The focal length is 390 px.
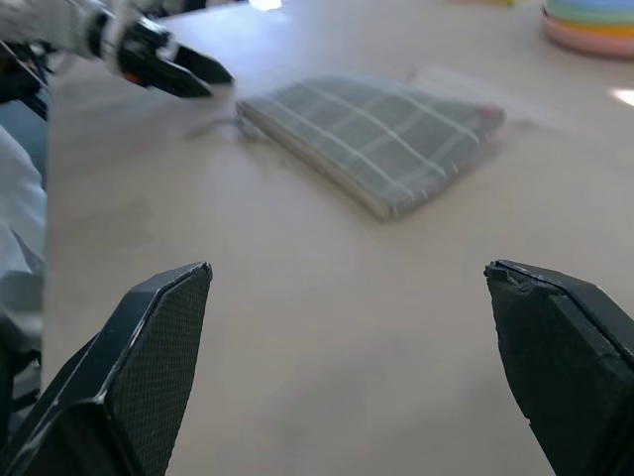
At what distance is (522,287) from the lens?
83mm

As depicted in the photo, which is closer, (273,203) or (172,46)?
(273,203)

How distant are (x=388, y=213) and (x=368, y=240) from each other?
2.7 centimetres

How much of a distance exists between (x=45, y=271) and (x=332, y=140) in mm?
230

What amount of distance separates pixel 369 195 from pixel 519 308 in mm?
198

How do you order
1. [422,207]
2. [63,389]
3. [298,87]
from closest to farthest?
[63,389], [422,207], [298,87]

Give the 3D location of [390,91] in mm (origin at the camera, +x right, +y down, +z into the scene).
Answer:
(67, -126, 338)

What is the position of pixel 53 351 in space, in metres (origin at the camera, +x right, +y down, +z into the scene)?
(-0.145, 0.064, 0.214)

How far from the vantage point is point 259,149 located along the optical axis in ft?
1.17

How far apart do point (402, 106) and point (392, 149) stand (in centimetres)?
5.1

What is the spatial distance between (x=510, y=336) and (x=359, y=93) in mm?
301

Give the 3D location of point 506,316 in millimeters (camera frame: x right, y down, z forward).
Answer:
(44, 18, 89)

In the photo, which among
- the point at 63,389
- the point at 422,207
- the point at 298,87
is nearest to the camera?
the point at 63,389

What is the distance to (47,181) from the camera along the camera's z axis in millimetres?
355

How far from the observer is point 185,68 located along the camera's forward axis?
0.46 meters

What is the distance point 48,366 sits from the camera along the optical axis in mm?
207

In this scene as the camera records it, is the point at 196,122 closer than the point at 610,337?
No

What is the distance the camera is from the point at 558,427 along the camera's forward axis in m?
0.07

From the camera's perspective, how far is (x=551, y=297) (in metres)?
0.07

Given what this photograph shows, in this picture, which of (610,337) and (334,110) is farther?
(334,110)

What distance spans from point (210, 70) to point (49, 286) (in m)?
0.31

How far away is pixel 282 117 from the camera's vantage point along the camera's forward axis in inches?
13.95

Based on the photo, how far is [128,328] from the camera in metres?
0.07
